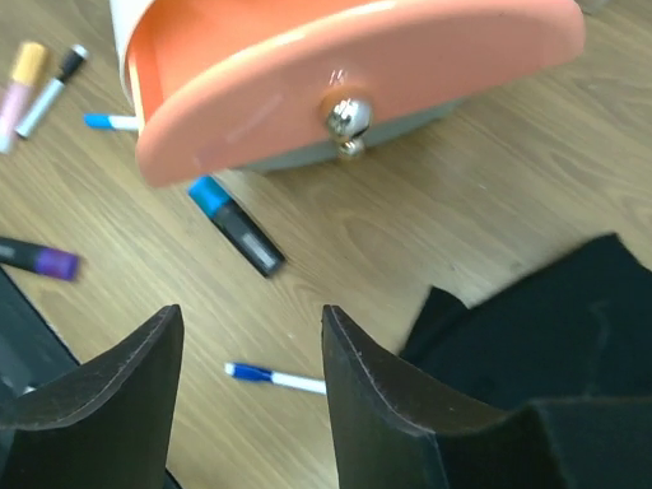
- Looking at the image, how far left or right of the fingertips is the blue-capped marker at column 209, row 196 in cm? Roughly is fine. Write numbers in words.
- left: four centimetres
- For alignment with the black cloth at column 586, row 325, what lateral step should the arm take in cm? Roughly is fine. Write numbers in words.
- right: twenty-two centimetres
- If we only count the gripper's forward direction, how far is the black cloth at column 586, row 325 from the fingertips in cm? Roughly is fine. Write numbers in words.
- ten centimetres
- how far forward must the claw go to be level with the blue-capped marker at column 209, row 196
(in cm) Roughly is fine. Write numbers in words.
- twenty-three centimetres
